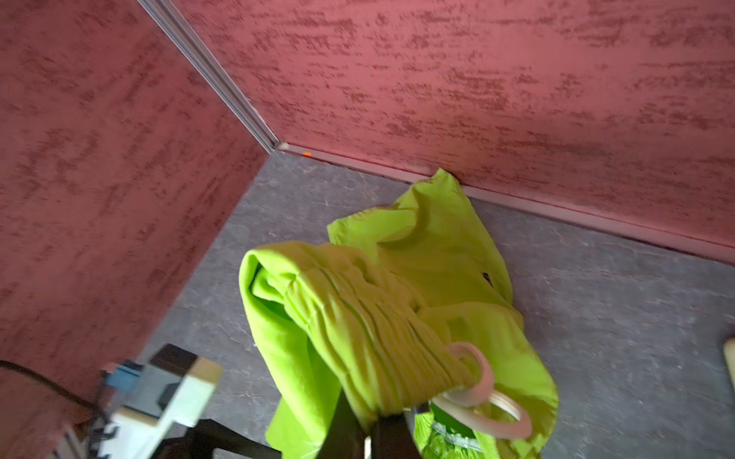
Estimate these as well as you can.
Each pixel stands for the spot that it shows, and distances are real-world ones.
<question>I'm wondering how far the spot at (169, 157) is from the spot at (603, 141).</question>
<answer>roughly 29.3 inches</answer>
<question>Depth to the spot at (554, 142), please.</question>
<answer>Close to 13.3 inches.</answer>
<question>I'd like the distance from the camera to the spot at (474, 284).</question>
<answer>15.2 inches or so.</answer>
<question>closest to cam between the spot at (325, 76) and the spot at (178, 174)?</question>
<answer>The spot at (325, 76) is closer to the camera.</answer>
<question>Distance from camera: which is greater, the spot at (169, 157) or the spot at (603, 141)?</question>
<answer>Probably the spot at (169, 157).</answer>
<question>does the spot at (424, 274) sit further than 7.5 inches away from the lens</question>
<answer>Yes</answer>
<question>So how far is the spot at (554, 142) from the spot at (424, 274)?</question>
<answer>Around 9.6 inches.</answer>
